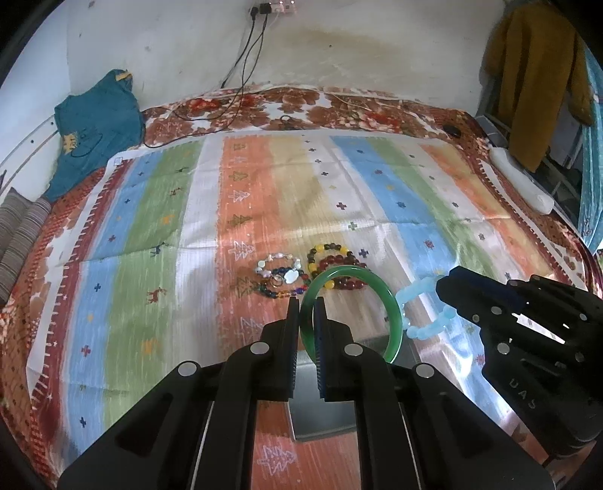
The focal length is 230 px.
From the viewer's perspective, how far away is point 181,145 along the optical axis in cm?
55.5

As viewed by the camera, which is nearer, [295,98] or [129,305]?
[129,305]

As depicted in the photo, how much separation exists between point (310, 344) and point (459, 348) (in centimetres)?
29.0

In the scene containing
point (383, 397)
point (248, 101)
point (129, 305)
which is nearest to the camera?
point (383, 397)

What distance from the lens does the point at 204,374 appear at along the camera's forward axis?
0.207 ft

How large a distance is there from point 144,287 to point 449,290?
0.373 metres

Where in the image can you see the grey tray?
[324, 415]

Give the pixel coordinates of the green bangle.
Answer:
[354, 313]

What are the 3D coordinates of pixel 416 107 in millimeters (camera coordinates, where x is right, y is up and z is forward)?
(523, 665, 850)

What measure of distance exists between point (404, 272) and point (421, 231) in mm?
120

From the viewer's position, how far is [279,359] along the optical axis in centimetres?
7.3

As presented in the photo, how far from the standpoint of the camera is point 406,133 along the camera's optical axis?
74.9cm

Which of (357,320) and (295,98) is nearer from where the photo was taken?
(357,320)

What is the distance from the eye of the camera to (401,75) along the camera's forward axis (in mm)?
775

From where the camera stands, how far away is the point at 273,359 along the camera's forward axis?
0.073 meters

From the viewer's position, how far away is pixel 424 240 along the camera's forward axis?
0.396 m

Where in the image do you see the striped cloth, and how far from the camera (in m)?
(151, 226), 0.361 m

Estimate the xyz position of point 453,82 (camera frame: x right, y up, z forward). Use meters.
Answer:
(0.769, 0.859, 0.777)

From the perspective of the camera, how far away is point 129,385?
0.624 ft

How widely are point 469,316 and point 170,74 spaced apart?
1113mm
